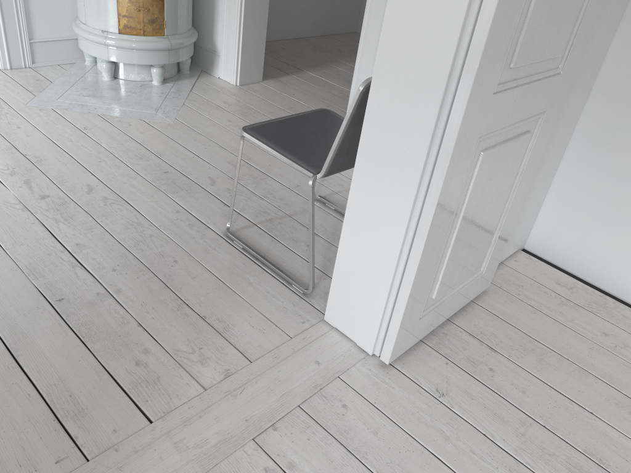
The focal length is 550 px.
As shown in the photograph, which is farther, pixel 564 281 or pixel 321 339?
pixel 564 281

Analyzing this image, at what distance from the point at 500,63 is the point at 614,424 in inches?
45.9

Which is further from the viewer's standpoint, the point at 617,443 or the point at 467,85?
the point at 617,443

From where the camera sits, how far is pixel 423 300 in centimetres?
167

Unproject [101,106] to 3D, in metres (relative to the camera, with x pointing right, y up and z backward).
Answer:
(-1.23, 0.74, -3.14)

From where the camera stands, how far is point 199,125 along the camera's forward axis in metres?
3.11

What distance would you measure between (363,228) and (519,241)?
1100 millimetres

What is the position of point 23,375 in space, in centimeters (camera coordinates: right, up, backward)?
(-81, -39, -152)

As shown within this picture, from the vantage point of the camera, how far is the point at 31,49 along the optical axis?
3459 millimetres

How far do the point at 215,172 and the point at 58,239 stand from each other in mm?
848

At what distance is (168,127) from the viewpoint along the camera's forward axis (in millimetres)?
3025

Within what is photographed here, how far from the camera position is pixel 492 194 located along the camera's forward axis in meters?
1.67

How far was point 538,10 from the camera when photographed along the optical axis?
129cm

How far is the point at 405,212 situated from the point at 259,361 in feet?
2.11

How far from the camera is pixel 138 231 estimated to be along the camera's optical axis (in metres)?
2.16

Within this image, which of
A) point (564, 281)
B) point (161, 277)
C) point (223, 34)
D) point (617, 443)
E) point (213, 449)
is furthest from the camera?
point (223, 34)

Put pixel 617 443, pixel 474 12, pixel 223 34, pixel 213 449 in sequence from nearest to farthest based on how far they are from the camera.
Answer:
pixel 474 12 < pixel 213 449 < pixel 617 443 < pixel 223 34

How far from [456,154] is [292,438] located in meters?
0.86

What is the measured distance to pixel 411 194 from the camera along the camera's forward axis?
146 centimetres

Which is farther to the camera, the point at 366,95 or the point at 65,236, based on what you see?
the point at 65,236

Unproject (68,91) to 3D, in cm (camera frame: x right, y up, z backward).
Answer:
(-147, 85, -324)

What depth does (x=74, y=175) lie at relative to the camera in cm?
246

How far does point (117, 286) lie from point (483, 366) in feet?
4.14
